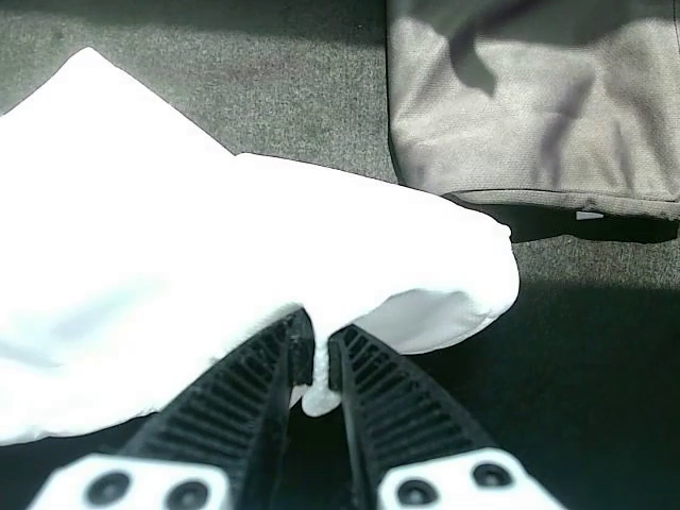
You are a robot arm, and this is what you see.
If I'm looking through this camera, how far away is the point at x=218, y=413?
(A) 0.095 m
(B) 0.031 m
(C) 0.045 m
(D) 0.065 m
(A) 0.095 m
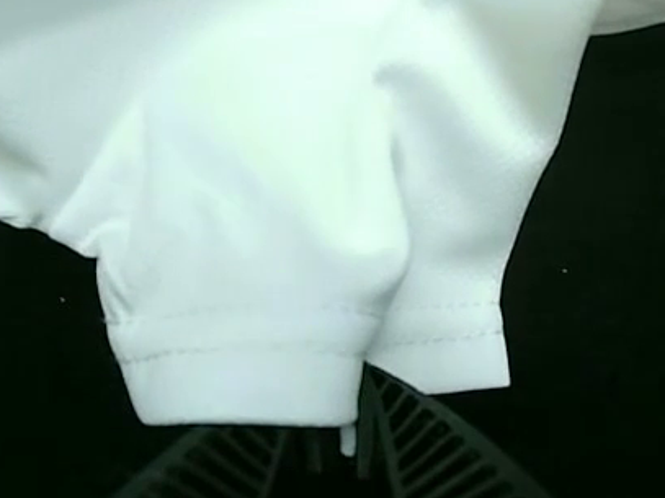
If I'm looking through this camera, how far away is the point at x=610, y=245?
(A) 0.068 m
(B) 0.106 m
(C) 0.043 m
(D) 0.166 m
(D) 0.166 m
